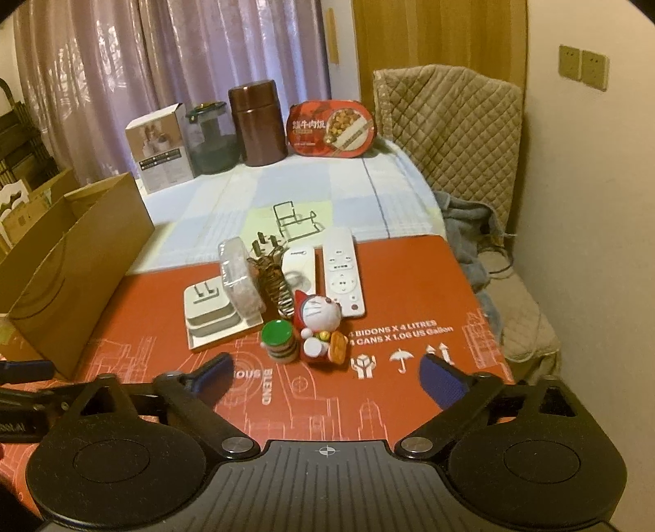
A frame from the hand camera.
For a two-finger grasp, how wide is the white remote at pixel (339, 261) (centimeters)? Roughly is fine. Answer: Approx. 4 cm.
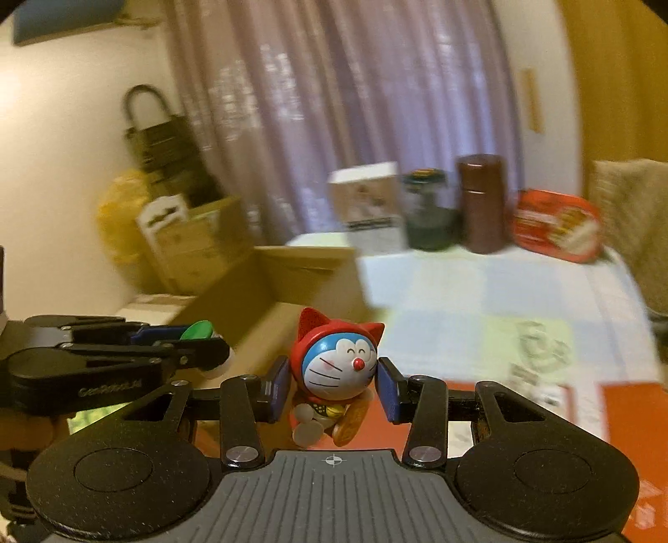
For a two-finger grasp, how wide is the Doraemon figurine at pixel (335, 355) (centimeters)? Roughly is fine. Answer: Approx. 3 cm.
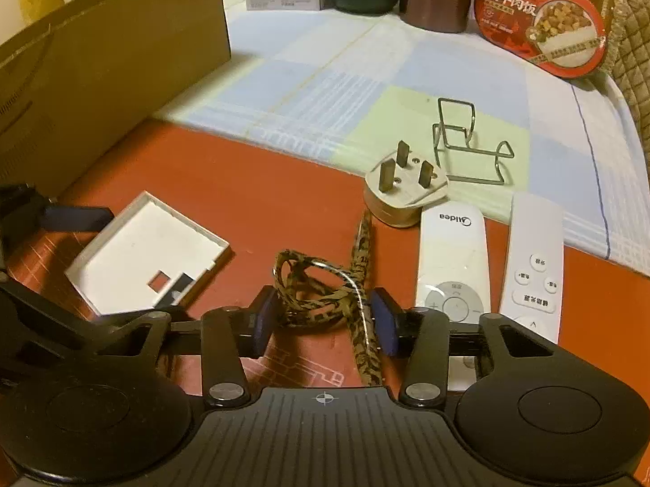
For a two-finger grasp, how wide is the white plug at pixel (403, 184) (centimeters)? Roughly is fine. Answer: Approx. 5 cm.
